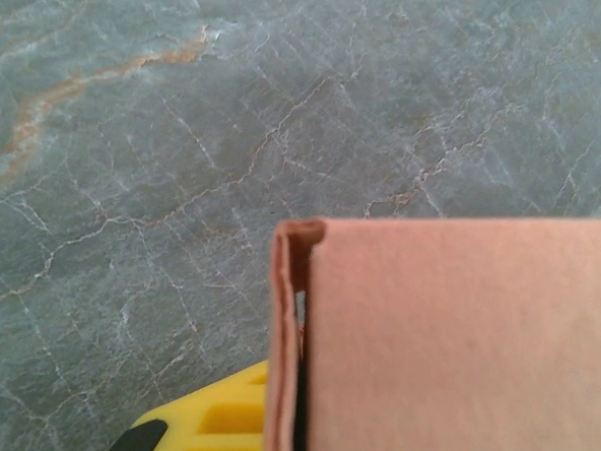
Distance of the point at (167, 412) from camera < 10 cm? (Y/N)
Y
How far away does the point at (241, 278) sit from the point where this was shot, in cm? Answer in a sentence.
The point at (241, 278) sits 13.5 cm from the camera.
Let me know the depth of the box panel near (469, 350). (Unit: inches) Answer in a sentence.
Seen from the camera, the box panel near (469, 350) lies at a depth of 2.0 in.
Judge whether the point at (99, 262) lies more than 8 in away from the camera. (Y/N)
N
